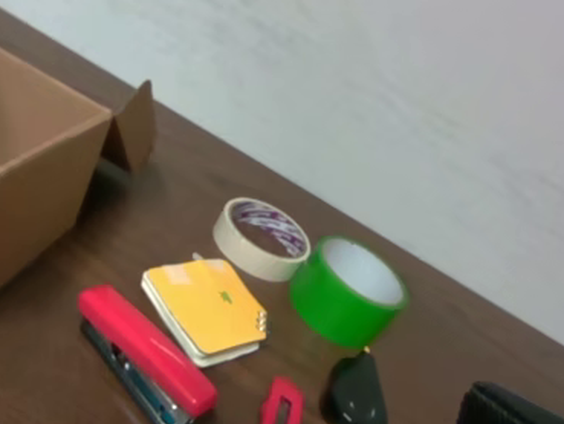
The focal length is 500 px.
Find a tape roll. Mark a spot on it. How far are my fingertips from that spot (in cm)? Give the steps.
Where the fingertips would meet: at (217, 422), depth ~ 9.5 cm
Tape roll: at (353, 296), depth ~ 38.2 cm
Forward = object depth - fingertip depth = 38.2 - 9.5 = 28.7 cm
Right of the fingertips ~ 10.4 cm
Down from the fingertips ~ 0.8 cm
Straight-line distance = sqrt(forward**2 + right**2 + down**2) = sqrt(28.7**2 + 10.4**2 + 0.8**2) = 30.5 cm
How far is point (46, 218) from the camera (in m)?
0.31
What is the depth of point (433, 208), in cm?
58.4
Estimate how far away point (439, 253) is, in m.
0.61
